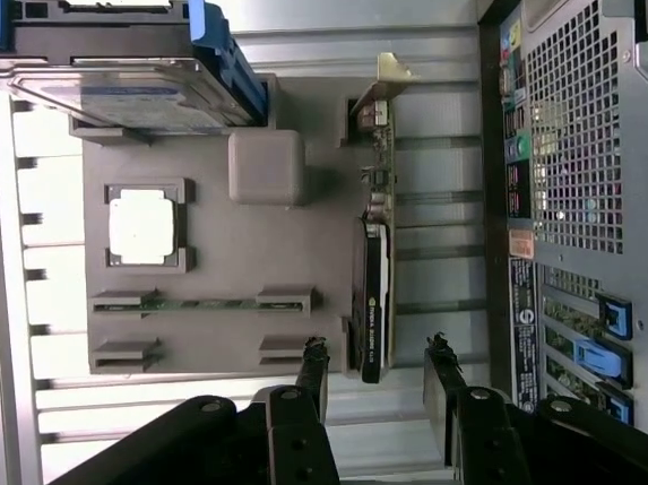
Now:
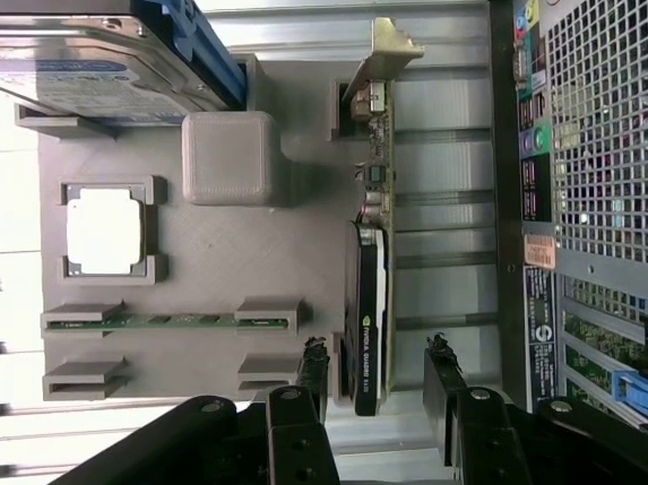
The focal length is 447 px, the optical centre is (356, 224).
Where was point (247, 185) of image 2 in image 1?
[280, 189]
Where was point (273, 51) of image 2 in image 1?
[289, 68]
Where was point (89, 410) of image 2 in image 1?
[127, 385]
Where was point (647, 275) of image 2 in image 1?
[601, 261]
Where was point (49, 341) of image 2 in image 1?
[94, 322]
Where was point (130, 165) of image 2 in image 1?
[163, 169]
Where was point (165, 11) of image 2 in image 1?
[217, 53]
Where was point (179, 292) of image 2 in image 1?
[205, 280]
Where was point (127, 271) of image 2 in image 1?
[161, 262]
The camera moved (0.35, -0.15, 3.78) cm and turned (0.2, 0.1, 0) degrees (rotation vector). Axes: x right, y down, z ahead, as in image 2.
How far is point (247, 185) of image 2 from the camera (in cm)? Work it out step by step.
Match in image 1: (280, 189)
Lens distortion: small
Corrected for the turn = (280, 189) rotated by (-0.2, -0.1, 0) degrees = (279, 191)
Shift in x = 279 - 247 = 32 px
Pixels from centre = 279 - 356 = -77 px
Depth = (focal length × move right - pixels from centre × move ahead) / shift = (447 × 0.35 - (-77) × 3.78) / 32 = (156.45 - (-291.06)) / 32 = 447.51 / 32 = 14.0 cm
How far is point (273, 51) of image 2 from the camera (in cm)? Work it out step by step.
Match in image 1: (289, 68)
Lens distortion: small
Corrected for the turn = (289, 68) rotated by (-0.2, -0.1, 0) degrees = (288, 70)
Shift in y = 70 - 51 = 19 px
Pixels from centre = 70 - 224 = -154 px
Depth = (focal length × move down - pixels from centre × move ahead) / shift = (447 × (-0.15) - (-154) × 3.78) / 19 = (-67.05 - (-582.12)) / 19 = 515.07 / 19 = 27.1 cm
